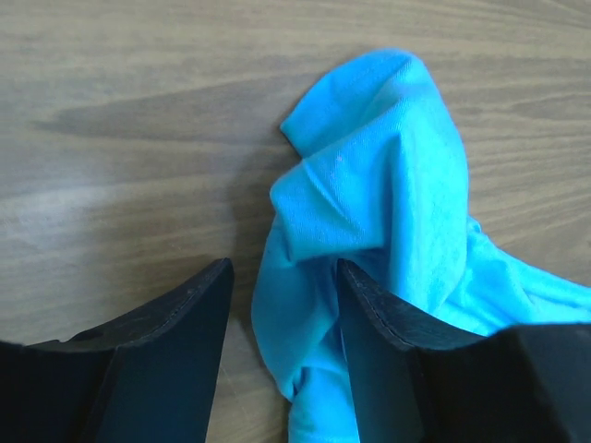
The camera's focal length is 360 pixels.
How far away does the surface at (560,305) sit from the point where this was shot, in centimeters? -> 23.7
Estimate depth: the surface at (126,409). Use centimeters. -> 6.2
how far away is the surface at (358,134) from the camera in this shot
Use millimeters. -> 122
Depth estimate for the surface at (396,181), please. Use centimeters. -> 12.0
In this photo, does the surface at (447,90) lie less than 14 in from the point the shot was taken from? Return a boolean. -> True
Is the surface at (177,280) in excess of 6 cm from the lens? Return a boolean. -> True
